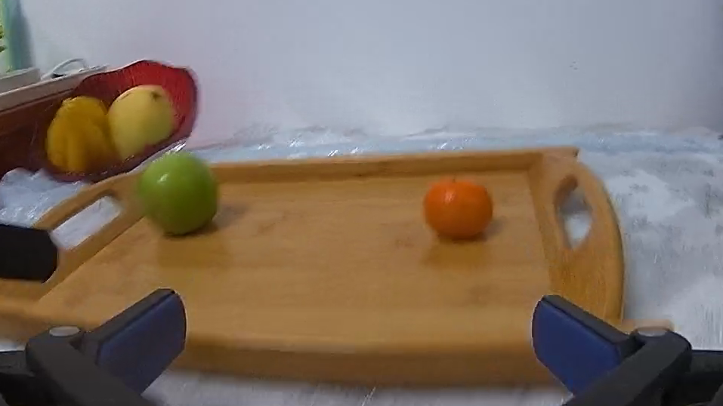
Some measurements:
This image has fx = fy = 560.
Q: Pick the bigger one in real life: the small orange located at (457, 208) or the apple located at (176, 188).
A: apple
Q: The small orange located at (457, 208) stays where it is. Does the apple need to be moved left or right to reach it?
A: right
